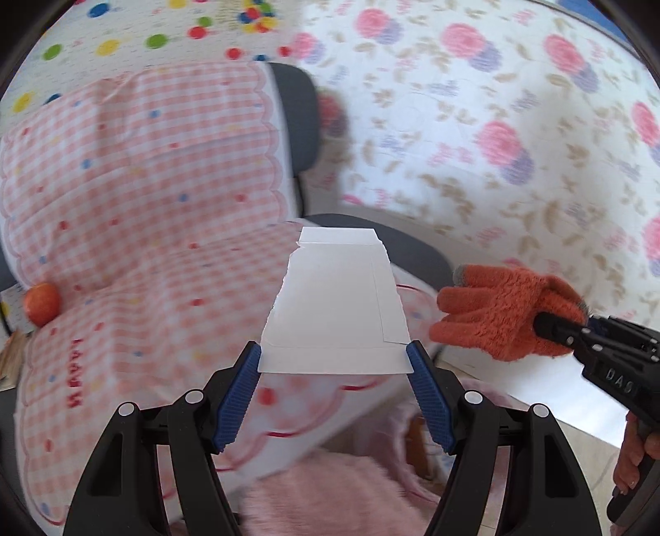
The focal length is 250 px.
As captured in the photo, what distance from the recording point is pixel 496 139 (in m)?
0.413

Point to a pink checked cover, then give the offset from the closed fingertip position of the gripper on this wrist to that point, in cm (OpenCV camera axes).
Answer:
(136,231), offset (-32.0, -11.7, 19.0)

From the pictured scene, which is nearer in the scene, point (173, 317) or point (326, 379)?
point (326, 379)

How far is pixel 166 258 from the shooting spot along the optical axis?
36.5 centimetres

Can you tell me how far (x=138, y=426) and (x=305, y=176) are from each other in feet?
2.788

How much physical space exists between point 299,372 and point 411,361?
51 millimetres

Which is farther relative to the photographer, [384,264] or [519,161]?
[519,161]

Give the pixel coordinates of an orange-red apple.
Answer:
(41, 304)

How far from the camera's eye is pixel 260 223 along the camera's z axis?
1.558ft

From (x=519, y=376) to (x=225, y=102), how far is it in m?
1.036

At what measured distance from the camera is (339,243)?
20.3 centimetres

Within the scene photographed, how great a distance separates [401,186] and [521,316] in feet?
1.843

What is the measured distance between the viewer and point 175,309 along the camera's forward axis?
0.246m

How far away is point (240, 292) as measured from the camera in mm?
291

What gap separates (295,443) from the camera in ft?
0.580

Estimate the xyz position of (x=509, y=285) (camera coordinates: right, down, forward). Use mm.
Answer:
(127, 3, 151)

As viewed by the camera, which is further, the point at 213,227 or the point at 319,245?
the point at 213,227

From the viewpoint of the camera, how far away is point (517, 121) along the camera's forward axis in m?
0.358

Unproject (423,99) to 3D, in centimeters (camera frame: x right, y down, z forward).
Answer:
(22.0, -43.9, 46.8)
